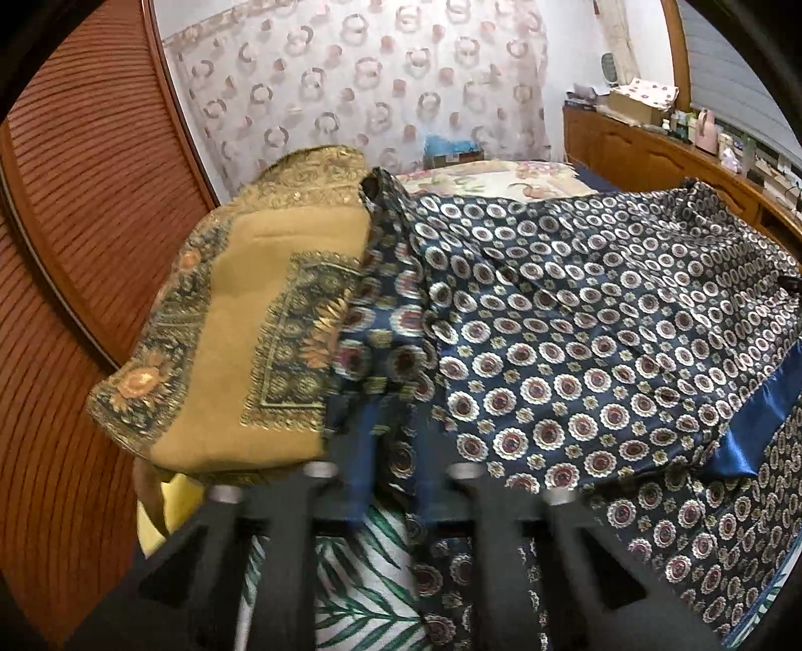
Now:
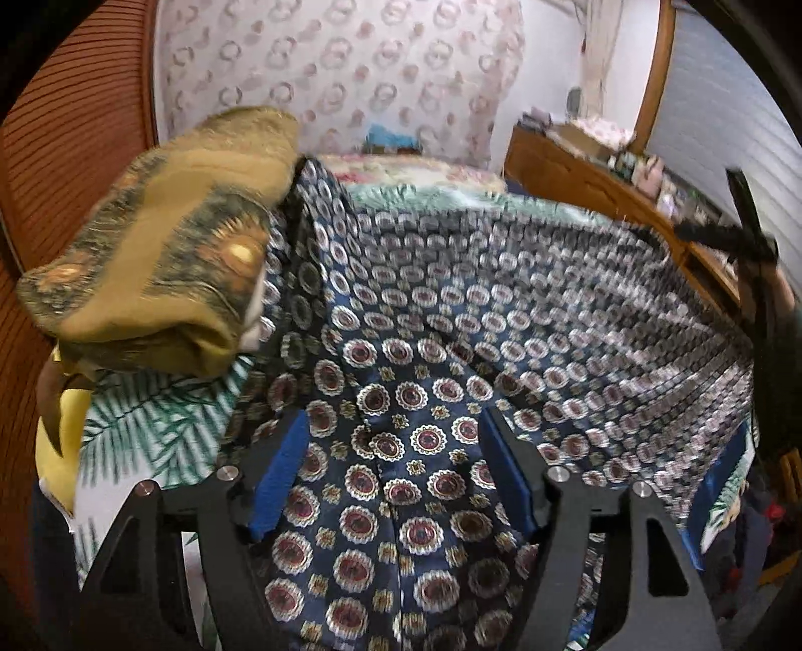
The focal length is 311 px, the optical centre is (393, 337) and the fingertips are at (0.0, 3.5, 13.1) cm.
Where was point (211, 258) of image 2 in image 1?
[323, 365]
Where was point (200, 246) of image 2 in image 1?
[305, 348]
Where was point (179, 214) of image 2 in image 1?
[263, 302]
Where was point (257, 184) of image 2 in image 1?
[348, 247]
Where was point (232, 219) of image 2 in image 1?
[332, 300]
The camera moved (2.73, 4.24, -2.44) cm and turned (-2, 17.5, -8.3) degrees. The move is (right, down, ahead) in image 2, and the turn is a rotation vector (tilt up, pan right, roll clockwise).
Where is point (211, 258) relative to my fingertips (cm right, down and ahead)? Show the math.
Same point in image 1: (323, 365)
Lens distortion: too large to triangulate
Estimated depth ≈ 14.3 cm
Right of the camera ≈ -9.9 cm
Down from the camera ≈ -4.3 cm
From the fingertips = (right, down, depth) - fingertips = (-9.9, -4.3, 14.3) - (0.0, 3.5, 13.1) = (-9.9, -7.8, 1.2) cm
If I closed now, would that point be between the fingertips? no
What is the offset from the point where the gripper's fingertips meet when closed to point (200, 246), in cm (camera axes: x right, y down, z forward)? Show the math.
Same point in image 1: (305, 348)
Lens distortion: too large to triangulate
Estimated depth ≈ 14.4 cm
Right of the camera ≈ -10.8 cm
Down from the camera ≈ -5.1 cm
From the fingertips = (right, down, depth) - fingertips = (-10.8, -5.1, 14.4) - (0.0, 3.5, 13.1) = (-10.8, -8.6, 1.3) cm
If I closed now, would that point be between the fingertips? no
